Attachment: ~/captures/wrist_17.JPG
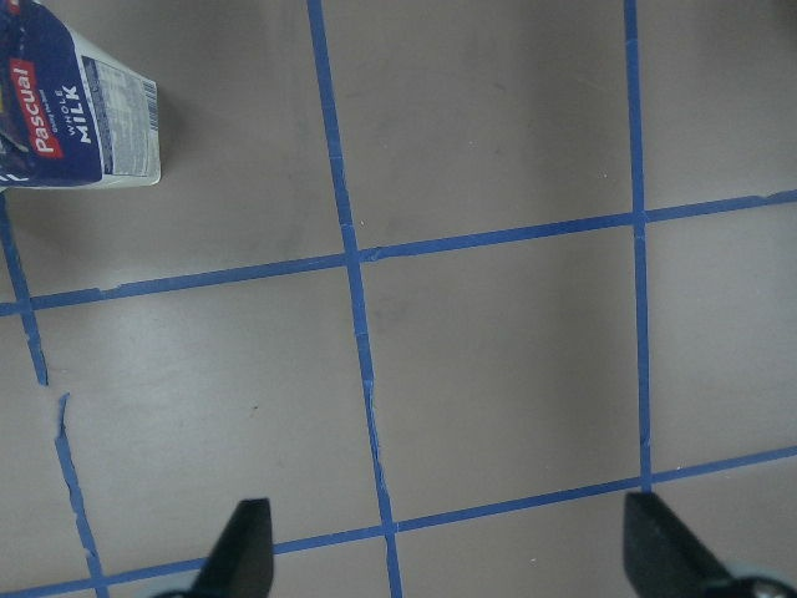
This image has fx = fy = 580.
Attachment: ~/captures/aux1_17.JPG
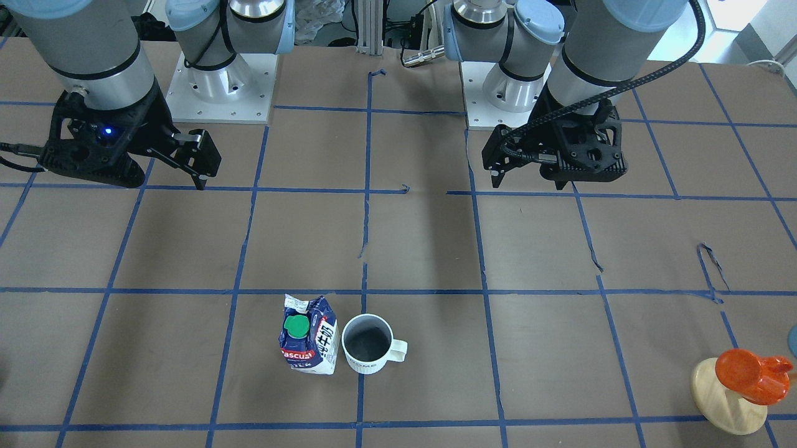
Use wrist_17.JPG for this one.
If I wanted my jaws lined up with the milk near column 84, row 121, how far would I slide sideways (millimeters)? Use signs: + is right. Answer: -176
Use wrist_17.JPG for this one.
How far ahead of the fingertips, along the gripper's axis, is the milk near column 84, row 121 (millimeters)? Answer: 154
